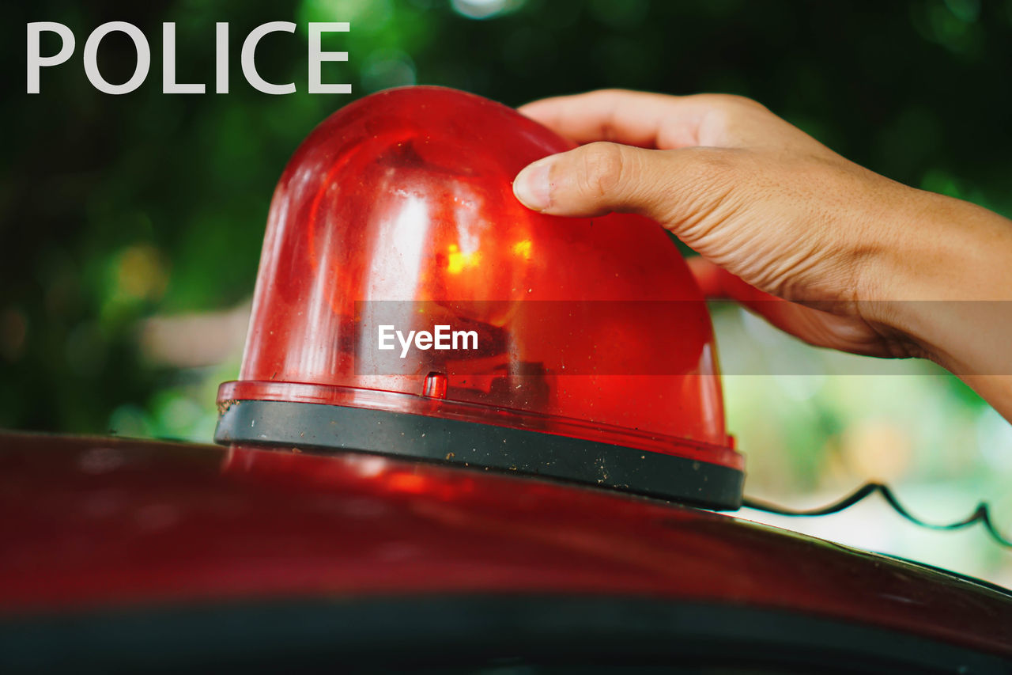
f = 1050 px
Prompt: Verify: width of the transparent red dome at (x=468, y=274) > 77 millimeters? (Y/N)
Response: Y

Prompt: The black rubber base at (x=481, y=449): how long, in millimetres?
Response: 146 millimeters

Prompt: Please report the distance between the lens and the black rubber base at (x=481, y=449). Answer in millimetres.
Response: 286 millimeters

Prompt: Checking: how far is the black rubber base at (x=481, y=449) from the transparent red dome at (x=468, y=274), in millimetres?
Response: 48 millimeters

